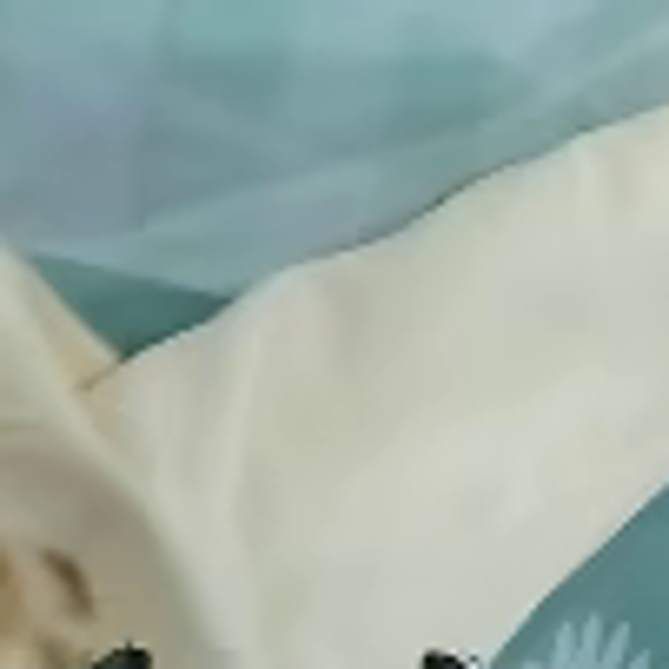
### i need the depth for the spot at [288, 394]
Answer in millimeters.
Approximately 363 millimeters.

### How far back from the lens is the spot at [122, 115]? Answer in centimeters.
Approximately 32.1 centimeters.

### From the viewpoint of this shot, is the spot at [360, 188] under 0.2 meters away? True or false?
False.

